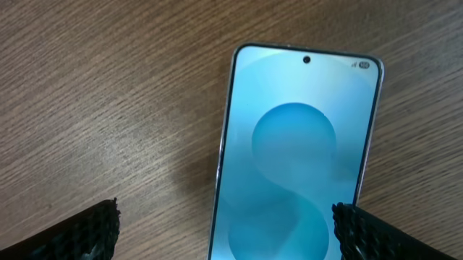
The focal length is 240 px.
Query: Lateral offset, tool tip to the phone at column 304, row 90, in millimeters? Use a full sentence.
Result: Compared with the fingertips, the phone sits off to the side by 35 mm to the right.
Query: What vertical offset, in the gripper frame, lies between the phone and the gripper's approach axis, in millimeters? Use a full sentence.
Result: In the gripper frame, the phone's up/down displacement from the approach line is 40 mm up.
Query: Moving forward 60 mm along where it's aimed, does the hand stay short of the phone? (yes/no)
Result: No
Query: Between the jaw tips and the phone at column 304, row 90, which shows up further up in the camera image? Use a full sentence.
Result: In the camera image, the phone at column 304, row 90 appears further up.
